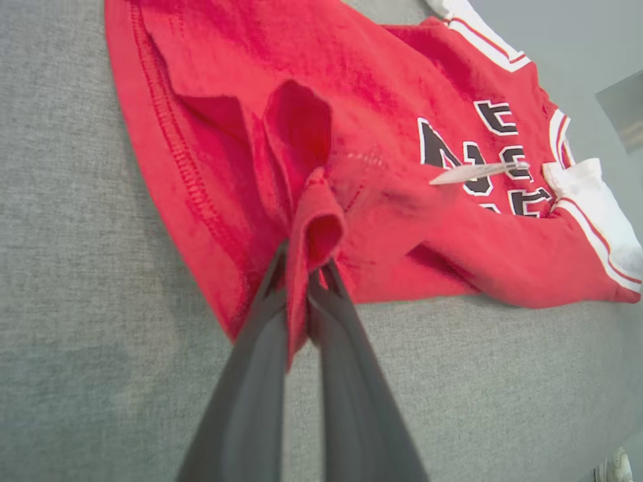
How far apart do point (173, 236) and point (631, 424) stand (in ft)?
1.415

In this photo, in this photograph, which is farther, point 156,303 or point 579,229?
point 579,229

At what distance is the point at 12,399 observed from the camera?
8.8cm

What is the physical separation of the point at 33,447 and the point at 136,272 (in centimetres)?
6.1

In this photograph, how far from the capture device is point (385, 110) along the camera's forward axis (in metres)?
0.189

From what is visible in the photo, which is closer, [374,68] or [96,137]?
[96,137]

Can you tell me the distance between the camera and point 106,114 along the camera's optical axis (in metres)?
0.118

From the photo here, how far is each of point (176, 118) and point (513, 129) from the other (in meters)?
0.232

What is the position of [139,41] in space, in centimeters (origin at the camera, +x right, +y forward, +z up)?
(-7.8, 13.0, 8.6)

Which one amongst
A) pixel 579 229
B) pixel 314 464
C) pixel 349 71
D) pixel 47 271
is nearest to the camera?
pixel 47 271

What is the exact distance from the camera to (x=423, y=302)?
0.606 feet

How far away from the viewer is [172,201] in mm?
122

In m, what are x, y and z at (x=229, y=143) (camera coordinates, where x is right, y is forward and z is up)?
(-0.040, 0.139, 0.043)

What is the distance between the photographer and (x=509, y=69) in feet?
0.904

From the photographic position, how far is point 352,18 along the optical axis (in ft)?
0.591

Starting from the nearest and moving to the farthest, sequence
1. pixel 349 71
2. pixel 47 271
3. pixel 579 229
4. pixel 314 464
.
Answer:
pixel 47 271 < pixel 314 464 < pixel 349 71 < pixel 579 229

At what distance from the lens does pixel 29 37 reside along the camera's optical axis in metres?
0.108

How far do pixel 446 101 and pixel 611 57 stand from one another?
918 mm

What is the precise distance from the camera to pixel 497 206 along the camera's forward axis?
23.2 cm

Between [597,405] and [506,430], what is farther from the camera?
[597,405]

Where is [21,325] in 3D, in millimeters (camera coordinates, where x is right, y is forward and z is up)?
(-94, 92, -27)

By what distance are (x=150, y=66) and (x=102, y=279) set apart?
3.61 inches

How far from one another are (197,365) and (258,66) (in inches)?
5.47
